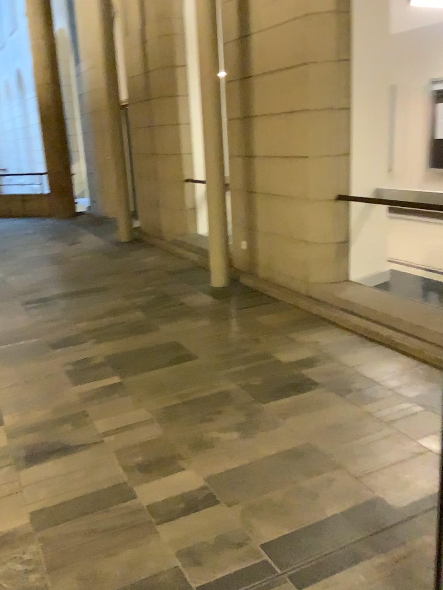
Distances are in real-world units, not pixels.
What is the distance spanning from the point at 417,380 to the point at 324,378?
1.85 feet

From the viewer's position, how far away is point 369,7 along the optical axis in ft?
15.8

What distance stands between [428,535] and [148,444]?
4.53 ft

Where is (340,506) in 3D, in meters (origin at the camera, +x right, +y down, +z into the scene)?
(0.49, 0.88, 2.41)

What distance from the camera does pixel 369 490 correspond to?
2498 millimetres

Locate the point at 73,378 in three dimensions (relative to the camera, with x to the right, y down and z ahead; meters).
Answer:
(-0.98, 0.55, 3.76)

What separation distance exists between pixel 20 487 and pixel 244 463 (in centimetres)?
104

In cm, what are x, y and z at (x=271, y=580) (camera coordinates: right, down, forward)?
(17, 100, 203)

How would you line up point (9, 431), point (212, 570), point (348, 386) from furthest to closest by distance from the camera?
point (348, 386) > point (9, 431) > point (212, 570)

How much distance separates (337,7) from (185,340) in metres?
3.03

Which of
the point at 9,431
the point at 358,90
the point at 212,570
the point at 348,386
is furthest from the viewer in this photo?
the point at 358,90

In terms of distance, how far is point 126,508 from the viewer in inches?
96.4

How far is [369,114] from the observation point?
495cm

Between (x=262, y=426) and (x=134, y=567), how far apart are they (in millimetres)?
1132

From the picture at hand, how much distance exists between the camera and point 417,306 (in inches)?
179

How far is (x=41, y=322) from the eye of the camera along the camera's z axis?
485 cm

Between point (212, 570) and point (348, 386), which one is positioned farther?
point (348, 386)

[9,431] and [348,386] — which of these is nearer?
[9,431]

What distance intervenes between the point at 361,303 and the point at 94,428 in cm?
251

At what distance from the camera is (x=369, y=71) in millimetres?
4912

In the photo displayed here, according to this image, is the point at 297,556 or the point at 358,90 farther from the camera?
the point at 358,90

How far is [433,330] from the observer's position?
4.10m

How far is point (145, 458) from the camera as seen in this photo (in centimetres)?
282
